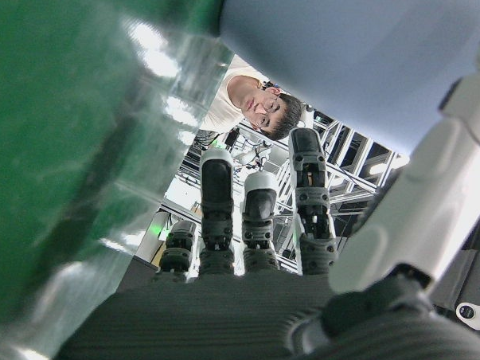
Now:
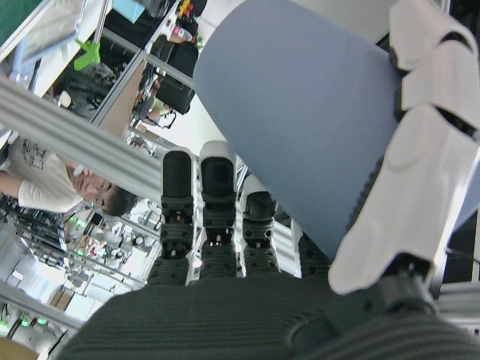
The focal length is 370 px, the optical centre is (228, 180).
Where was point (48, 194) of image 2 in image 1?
[211, 112]
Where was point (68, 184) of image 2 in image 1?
[230, 100]
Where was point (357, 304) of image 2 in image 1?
on the gripper
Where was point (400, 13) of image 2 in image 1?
out of view
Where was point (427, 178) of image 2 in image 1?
moved
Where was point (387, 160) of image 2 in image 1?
moved
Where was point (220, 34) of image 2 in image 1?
out of view
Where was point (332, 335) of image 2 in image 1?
on the gripper
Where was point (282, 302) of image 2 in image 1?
on the gripper
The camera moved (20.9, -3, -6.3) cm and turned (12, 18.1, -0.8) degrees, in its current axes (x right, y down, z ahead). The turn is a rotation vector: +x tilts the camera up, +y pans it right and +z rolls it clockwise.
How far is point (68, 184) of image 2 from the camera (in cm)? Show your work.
Same point in image 1: (230, 100)
Lens distortion: small
Without the rotation = (230, 100) rotated by (-12, -18.1, 0.8) degrees = (111, 177)
Disparity in x = 111 - 68 = 43 px
Pixels from centre = 111 - 228 = -117 px
Depth = (focal length · move right - pixels from centre · move ahead) / disparity = (370 · 20.9 - (-117) · (-6.3)) / 43 = (7733 - 737.1) / 43 = 6995.9 / 43 = 162.7 cm
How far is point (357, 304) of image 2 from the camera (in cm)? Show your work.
Same point in image 1: it moves with the camera, so can't triangulate
Depth by eye ≈ 7.8 cm
